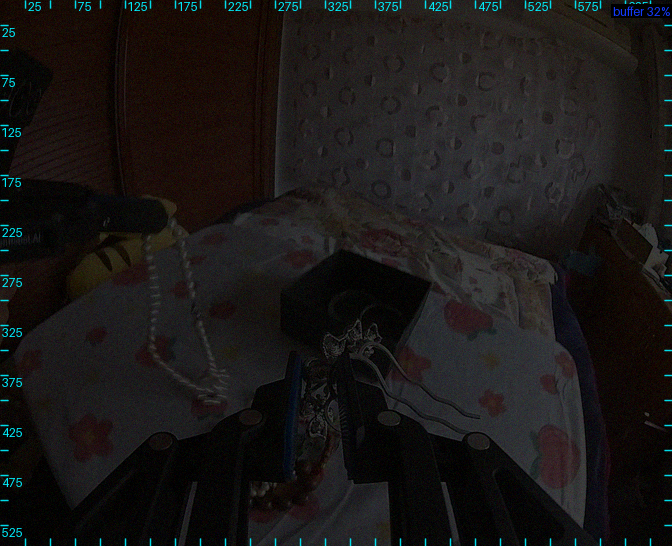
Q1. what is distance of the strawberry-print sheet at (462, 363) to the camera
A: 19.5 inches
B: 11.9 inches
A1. B

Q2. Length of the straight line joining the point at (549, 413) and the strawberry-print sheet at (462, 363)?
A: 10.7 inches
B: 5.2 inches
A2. B

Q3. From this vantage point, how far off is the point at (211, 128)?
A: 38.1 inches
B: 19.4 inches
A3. A

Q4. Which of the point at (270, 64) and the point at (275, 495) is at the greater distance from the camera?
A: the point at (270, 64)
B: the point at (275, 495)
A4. A

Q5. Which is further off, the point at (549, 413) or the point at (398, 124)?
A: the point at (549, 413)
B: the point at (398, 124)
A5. B

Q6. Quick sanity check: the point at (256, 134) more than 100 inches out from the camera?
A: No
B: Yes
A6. A

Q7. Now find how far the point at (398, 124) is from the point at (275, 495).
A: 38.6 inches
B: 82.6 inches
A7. B

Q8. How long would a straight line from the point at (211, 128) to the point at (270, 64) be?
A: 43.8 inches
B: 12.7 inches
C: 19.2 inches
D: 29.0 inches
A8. C

